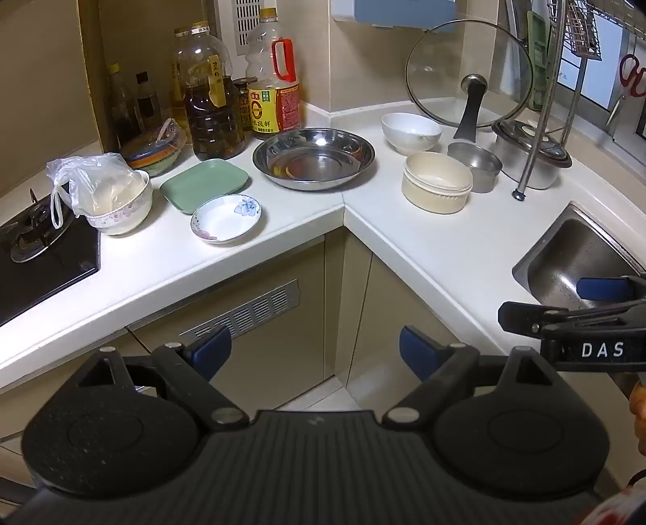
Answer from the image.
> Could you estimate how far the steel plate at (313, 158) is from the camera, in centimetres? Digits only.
54.6
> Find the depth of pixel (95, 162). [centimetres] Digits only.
36.8
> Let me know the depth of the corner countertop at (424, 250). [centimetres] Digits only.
38.5
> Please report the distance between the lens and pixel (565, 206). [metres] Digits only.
0.474
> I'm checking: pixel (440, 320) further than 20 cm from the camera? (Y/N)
Y
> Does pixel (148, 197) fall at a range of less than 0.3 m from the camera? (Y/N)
N
